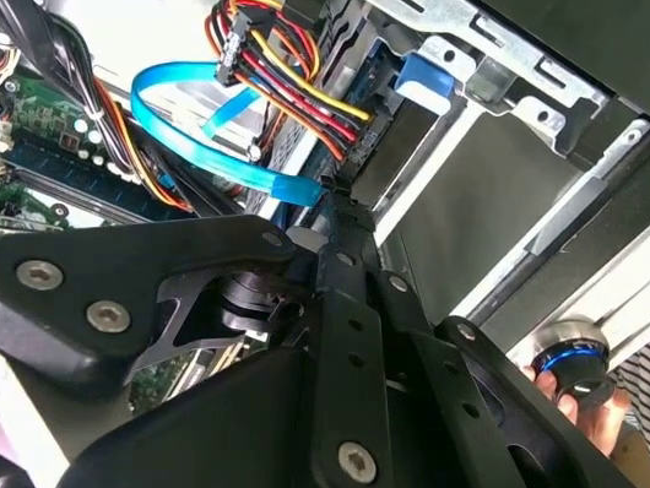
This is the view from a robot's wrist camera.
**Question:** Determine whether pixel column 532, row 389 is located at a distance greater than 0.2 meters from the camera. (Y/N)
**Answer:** N

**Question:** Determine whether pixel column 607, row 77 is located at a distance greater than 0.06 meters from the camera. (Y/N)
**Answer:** Y

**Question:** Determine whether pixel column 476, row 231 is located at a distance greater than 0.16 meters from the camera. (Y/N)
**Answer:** Y

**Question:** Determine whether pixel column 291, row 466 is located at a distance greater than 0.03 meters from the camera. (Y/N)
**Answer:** Y

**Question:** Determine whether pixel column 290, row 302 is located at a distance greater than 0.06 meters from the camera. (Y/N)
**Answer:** Y

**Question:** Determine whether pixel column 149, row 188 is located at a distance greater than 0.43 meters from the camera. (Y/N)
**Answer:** N

